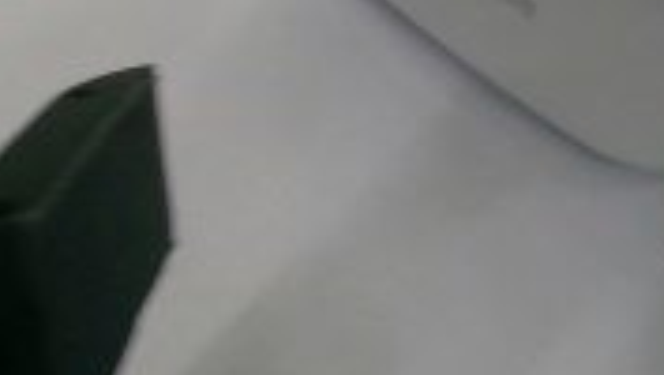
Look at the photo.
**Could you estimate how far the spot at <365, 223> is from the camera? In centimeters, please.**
15.2

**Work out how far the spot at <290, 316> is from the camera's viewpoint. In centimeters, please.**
14.4

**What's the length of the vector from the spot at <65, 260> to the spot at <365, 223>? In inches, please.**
3.2

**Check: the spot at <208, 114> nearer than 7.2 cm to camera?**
no

